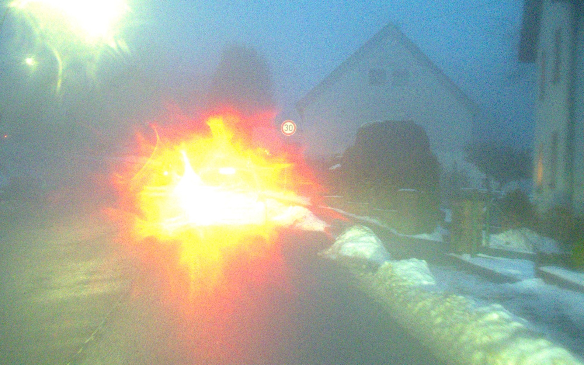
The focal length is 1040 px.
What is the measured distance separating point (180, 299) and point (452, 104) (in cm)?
4589

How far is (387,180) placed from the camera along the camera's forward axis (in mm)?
24839

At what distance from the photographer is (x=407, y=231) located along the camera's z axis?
22.7m

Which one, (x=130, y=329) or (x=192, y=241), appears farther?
(x=192, y=241)

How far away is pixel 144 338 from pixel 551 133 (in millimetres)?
23279

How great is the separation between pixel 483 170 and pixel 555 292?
3777 centimetres

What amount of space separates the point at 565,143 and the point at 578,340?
61.3 feet

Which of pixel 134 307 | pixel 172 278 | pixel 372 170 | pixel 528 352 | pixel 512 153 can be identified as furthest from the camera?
pixel 512 153

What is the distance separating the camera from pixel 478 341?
8.13 m

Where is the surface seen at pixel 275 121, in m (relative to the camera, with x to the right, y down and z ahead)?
(-0.55, -2.17, 39.72)

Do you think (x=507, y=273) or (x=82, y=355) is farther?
(x=507, y=273)

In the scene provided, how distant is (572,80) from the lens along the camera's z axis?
25.4 meters

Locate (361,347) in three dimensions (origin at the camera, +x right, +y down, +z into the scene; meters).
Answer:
(0.61, 1.44, 8.94)

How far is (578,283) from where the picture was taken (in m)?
12.6

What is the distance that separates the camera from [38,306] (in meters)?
11.0

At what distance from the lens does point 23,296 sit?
11567 mm

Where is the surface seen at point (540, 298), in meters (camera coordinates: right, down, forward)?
(2.95, 1.40, 12.30)

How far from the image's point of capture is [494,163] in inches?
1795

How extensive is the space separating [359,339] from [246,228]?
35.5ft

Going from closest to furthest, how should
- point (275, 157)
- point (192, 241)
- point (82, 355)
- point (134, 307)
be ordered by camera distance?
point (82, 355)
point (134, 307)
point (192, 241)
point (275, 157)

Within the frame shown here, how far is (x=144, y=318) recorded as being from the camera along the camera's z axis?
10203mm

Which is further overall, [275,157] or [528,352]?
[275,157]

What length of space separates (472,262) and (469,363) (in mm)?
9473
